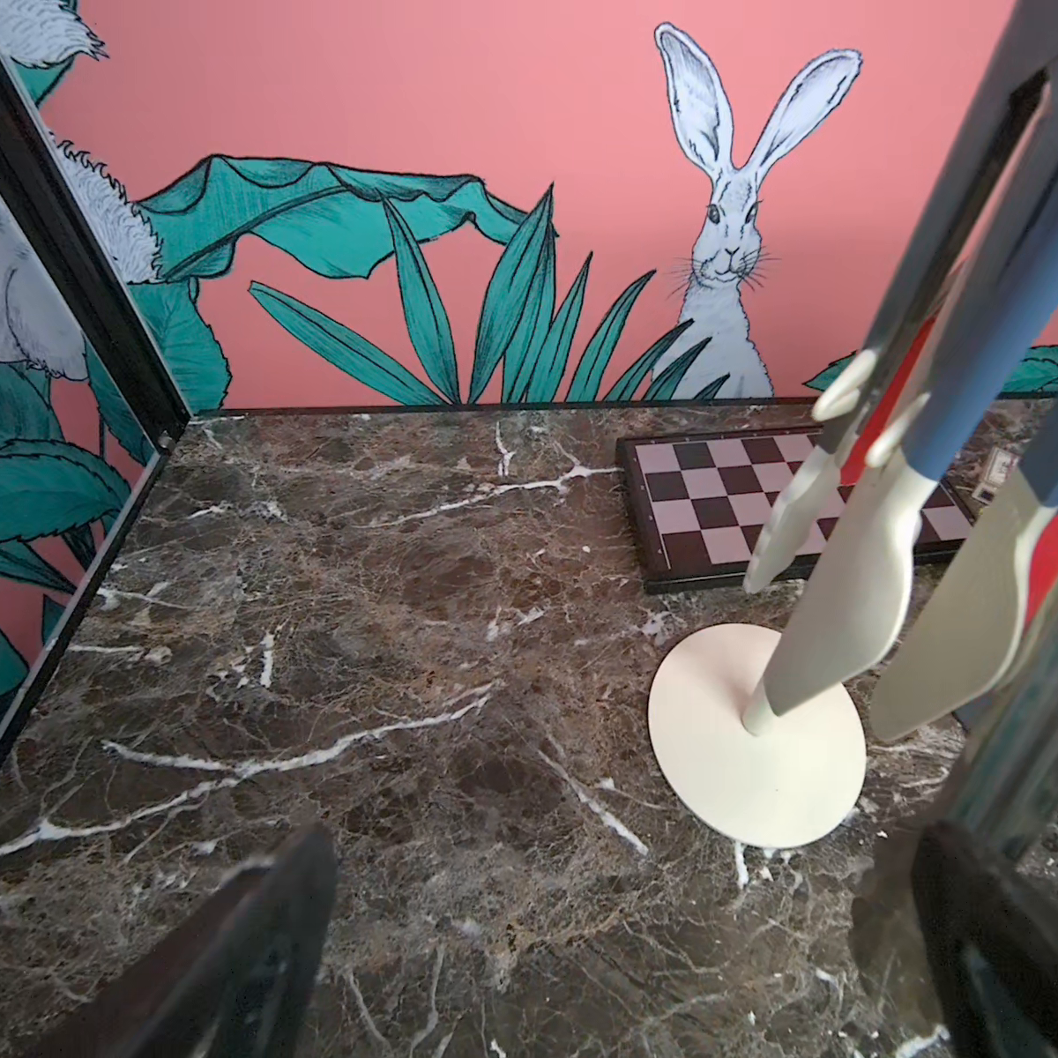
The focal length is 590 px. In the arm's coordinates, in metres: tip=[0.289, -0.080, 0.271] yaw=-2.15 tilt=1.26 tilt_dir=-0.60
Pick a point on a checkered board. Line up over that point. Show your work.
Checkered board: pixel (700, 500)
Where the gripper would land: (581, 1051)
Gap right in the image ~ 0.083 m
Gap up in the image ~ 0.317 m
Image right, in the arm's axes = (cos(yaw), sin(yaw)) = (cos(-2.15), sin(-2.15)) = (-0.547, -0.837)
Image up, in the arm's axes = (-sin(yaw), cos(yaw)) = (0.837, -0.547)
Move = gap right * image right + gap up * image up = 0.083 * (-0.547, -0.837) + 0.317 * (0.837, -0.547) = (0.220, -0.243) m
Goal = tip + move = (0.289, -0.080) + (0.220, -0.243) = (0.509, -0.323) m
Length of the move = sqrt(0.220**2 + (-0.243)**2) = 0.328 m
Lined up before the move (within 0.02 m)? 0.328 >= 0.02, so no
